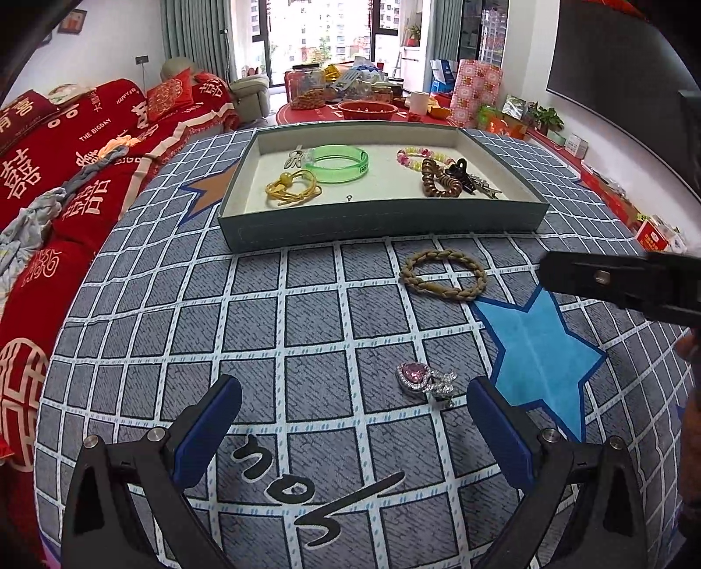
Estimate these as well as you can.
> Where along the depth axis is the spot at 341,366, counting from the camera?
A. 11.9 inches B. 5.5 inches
B
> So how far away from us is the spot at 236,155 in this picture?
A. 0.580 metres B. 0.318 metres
B
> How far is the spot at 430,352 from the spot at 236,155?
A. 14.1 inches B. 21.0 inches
A
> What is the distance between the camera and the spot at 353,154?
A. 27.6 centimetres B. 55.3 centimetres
A
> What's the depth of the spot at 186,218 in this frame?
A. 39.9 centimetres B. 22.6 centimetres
B
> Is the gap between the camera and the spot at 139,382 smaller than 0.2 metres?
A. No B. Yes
B
